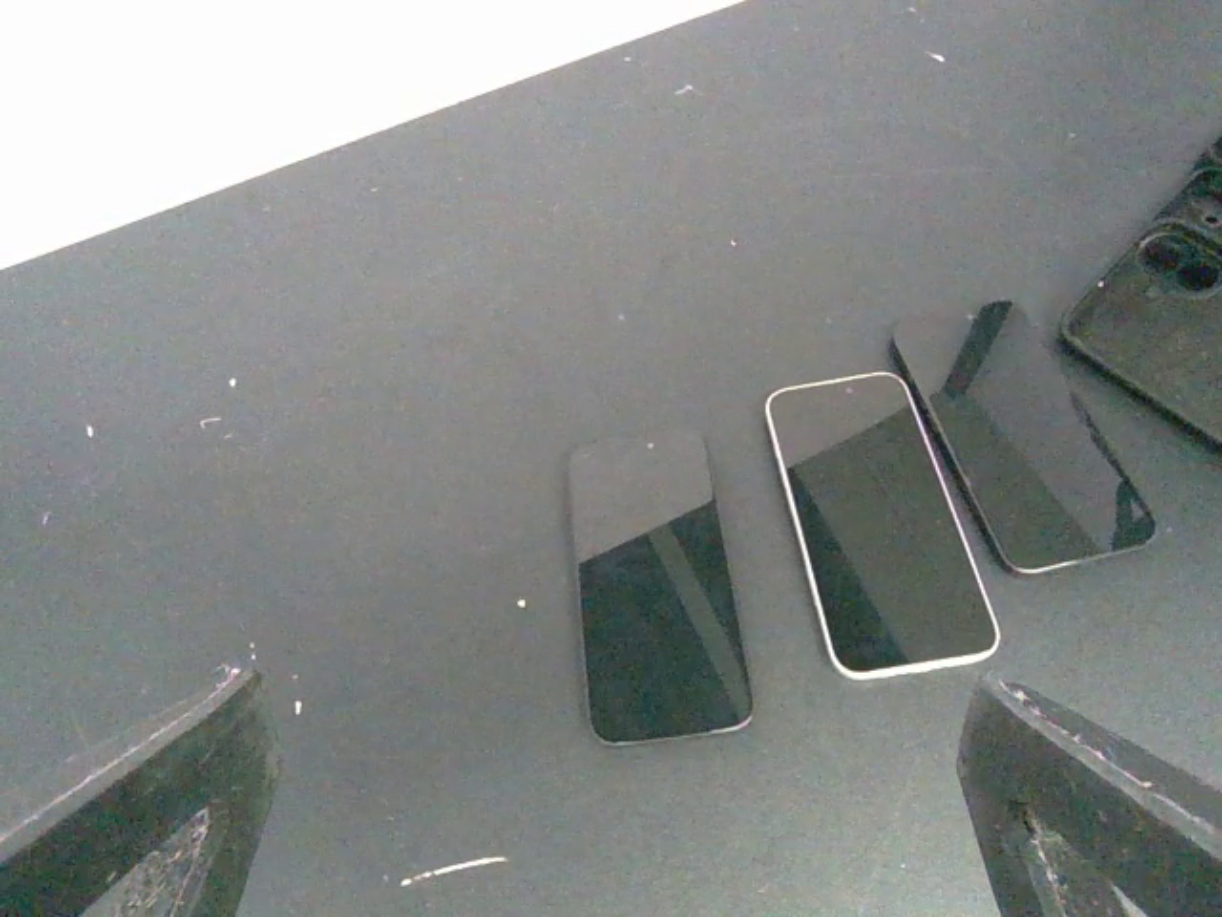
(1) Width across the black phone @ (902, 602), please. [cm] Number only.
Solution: 7
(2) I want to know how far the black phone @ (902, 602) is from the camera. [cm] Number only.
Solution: 32
